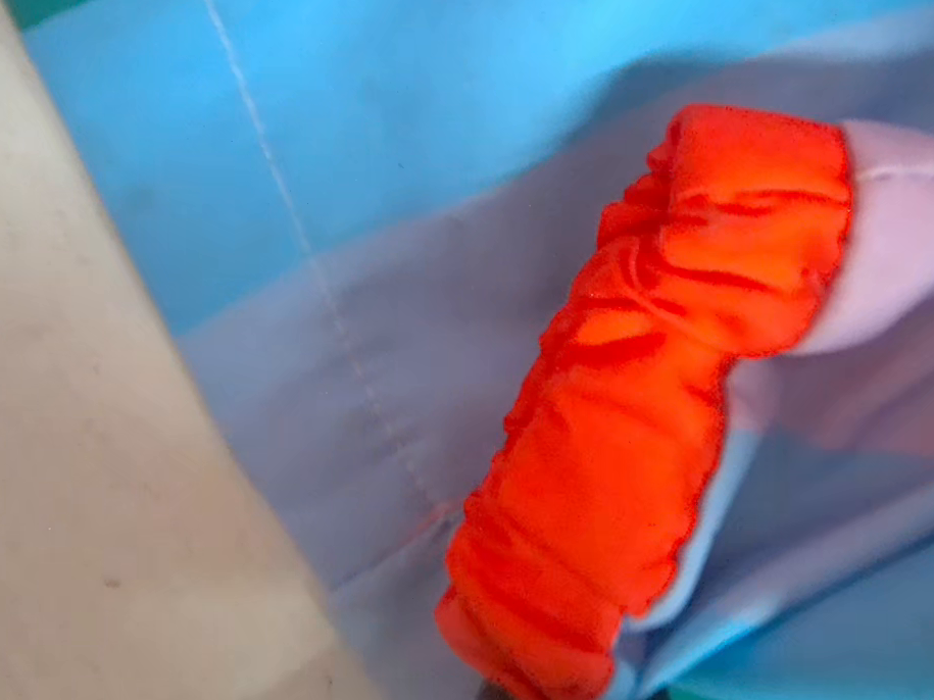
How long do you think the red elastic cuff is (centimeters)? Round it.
7

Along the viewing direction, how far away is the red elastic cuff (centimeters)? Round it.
8

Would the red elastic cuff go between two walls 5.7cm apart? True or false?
true

